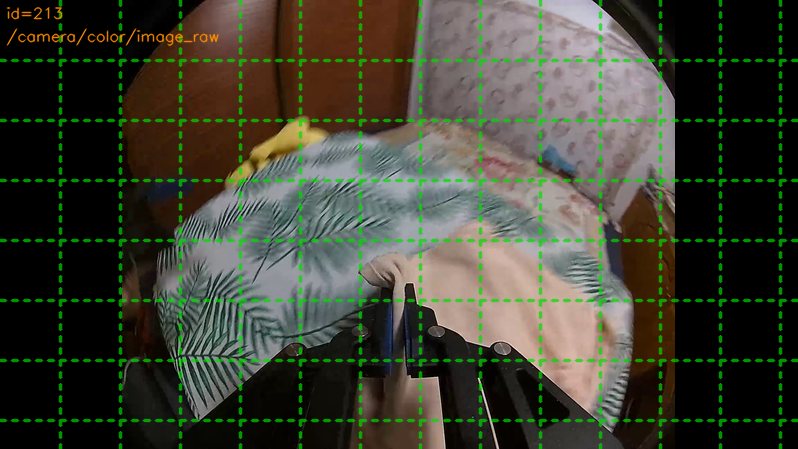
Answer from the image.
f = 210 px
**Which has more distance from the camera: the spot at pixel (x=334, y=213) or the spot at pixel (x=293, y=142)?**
The spot at pixel (x=293, y=142)

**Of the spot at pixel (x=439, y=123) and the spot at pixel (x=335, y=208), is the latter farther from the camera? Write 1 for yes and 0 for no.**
0

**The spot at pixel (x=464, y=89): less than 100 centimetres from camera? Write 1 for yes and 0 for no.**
0

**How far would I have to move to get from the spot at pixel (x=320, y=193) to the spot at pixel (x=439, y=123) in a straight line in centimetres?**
~126.4 centimetres

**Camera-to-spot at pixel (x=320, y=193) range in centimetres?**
~30.5 centimetres

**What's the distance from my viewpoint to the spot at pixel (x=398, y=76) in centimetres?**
~99.7 centimetres

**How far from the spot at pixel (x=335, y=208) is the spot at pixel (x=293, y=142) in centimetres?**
~42.5 centimetres

